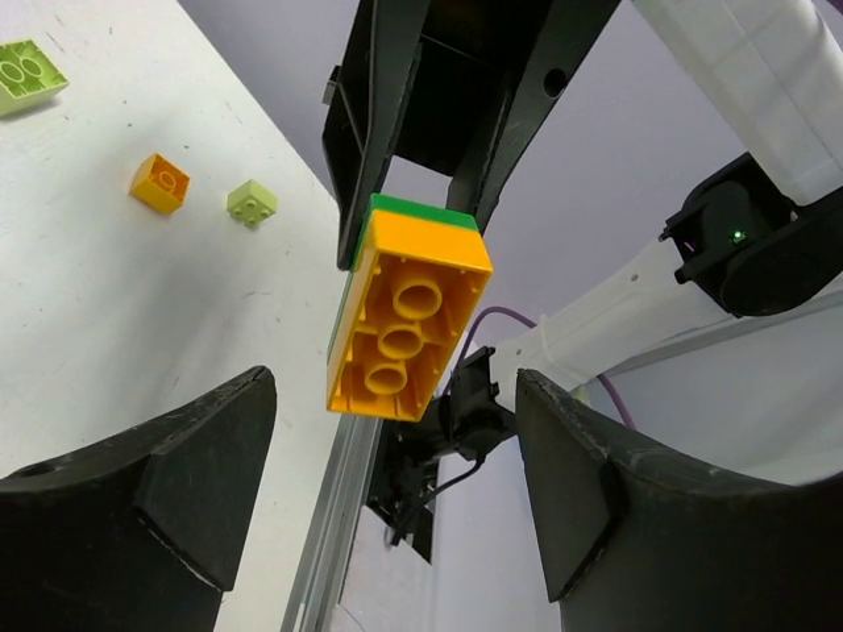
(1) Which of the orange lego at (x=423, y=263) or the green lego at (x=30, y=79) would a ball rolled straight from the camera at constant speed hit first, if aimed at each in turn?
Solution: The orange lego
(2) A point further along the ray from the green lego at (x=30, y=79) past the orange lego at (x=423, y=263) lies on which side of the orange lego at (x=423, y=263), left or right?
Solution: Right
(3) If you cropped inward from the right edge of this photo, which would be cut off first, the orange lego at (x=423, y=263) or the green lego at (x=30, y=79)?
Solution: The orange lego
